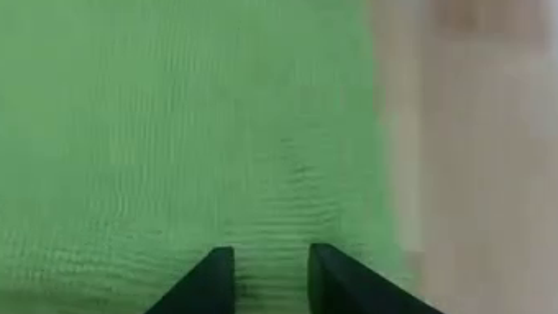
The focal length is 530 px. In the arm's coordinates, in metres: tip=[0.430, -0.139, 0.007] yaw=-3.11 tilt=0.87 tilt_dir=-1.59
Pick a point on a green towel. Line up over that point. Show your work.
Green towel: at (35, 96)
Spot straight below the gripper: (261, 288)
Error right in the picture ≈ -0.057 m
Error up in the picture ≈ 0.046 m
Picture right, in the arm's axes = (cos(yaw), sin(yaw)) = (cos(-3.11), sin(-3.11)) = (-1.000, -0.032)
Picture up, in the arm's axes = (-sin(yaw), cos(yaw)) = (0.032, -1.000)
Move = error right × picture right + error up × picture up = -0.057 × (-1.000, -0.032) + 0.046 × (0.032, -1.000) = (0.058, -0.044) m
Goal = tip + move = (0.430, -0.139) + (0.058, -0.044) = (0.488, -0.183) m
Distance to move = √(0.058² + (-0.044)²) = 0.073 m
Already lined up (within 0.02 m)? 0.073 ≥ 0.02, so no
